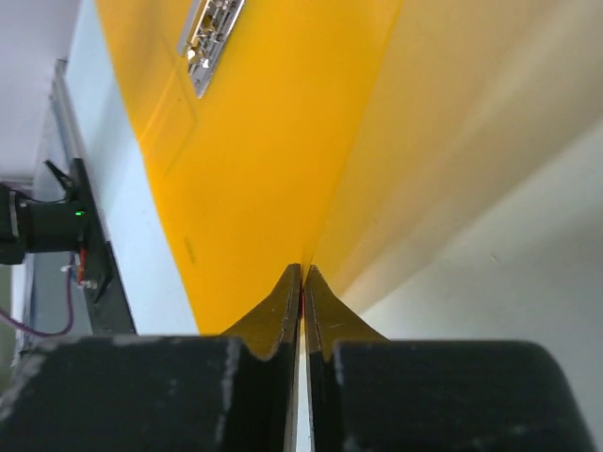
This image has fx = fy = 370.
Query: From fingertips to the metal clip near [212, 38], what's the distance?
Result: 20.5 centimetres
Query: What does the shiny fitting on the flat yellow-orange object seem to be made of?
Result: Silvery metal
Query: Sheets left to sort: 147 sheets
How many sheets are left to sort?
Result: There are 147 sheets left to sort.
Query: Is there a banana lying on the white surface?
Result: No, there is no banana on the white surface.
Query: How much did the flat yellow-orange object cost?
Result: The photo can't tell us what it cost.
